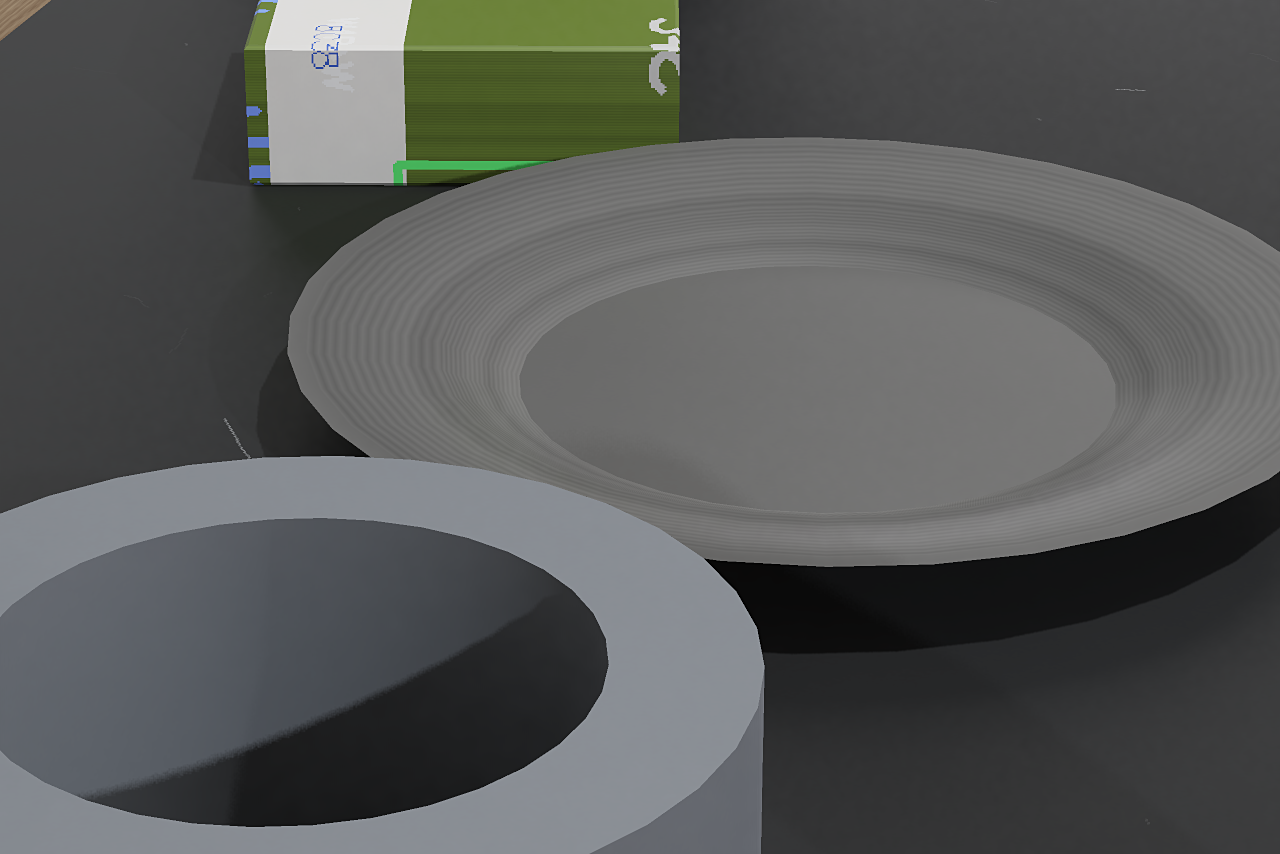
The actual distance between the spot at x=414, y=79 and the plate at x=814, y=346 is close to 0.114 m.
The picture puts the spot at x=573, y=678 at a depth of 0.457 m.
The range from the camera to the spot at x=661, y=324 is 0.637 m.
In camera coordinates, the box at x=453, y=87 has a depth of 0.698 m.
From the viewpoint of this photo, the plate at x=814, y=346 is 0.628 m away.
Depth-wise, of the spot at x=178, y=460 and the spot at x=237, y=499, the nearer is the spot at x=237, y=499.
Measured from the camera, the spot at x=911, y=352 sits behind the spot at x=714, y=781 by 0.214 m.
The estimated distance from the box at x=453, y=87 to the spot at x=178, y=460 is 0.131 m.
